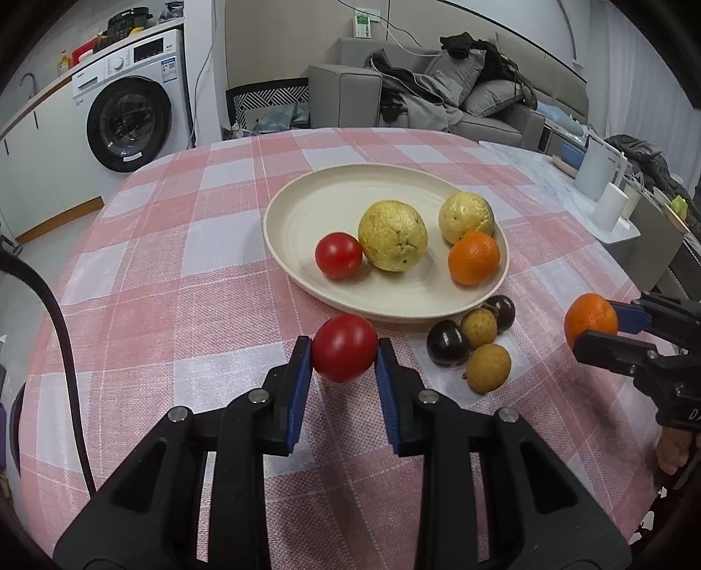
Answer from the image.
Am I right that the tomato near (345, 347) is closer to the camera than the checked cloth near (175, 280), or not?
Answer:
Yes
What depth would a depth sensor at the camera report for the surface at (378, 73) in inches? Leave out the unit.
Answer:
36
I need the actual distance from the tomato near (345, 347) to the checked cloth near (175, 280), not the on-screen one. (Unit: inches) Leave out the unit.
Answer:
6
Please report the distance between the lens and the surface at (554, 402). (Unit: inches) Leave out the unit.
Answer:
5
